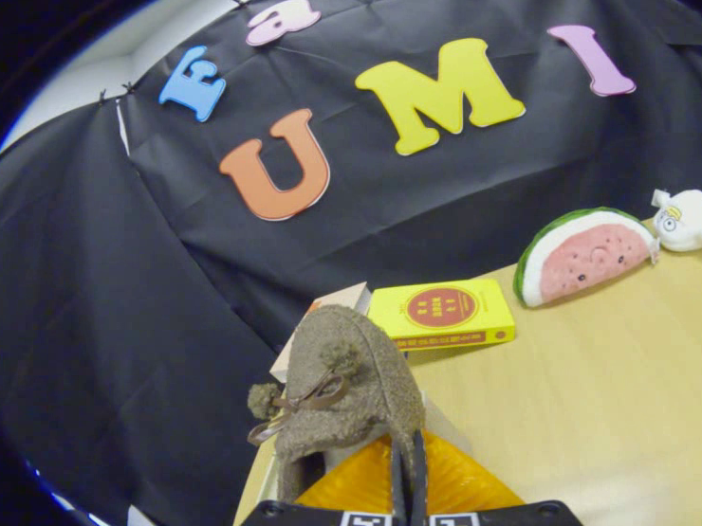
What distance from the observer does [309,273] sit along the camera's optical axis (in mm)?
922

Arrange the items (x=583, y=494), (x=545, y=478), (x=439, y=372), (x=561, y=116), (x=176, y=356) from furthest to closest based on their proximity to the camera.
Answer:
(x=176, y=356) > (x=561, y=116) > (x=439, y=372) > (x=545, y=478) > (x=583, y=494)

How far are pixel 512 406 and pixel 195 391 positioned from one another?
0.886m

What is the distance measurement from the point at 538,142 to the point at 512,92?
0.558 ft

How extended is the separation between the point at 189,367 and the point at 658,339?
114.3 cm

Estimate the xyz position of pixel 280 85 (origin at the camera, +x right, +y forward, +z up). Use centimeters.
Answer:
(-23.6, 70.0, 57.3)

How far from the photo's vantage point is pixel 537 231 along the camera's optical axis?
0.708 metres

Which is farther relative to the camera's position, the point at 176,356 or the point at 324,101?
the point at 176,356

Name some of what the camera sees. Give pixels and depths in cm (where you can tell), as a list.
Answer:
- watermelon-slice plush (584, 256): 41.5 cm
- light wooden table (659, 407): 18.1 cm
- yellow book (443, 312): 51.3 cm
- small white plush (692, 220)
- fuzzy grey-brown shoe (356, 377)
- storage box (338, 299)

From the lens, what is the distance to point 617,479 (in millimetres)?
145

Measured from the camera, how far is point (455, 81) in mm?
598

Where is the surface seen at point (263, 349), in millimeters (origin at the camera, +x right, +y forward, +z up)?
(-320, 1002, -330)

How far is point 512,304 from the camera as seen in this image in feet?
1.761

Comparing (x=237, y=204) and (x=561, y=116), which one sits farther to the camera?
(x=237, y=204)

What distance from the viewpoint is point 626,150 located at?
1.713ft

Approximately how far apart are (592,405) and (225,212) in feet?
3.379

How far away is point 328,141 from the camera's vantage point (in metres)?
0.753

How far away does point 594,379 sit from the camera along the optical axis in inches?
11.47
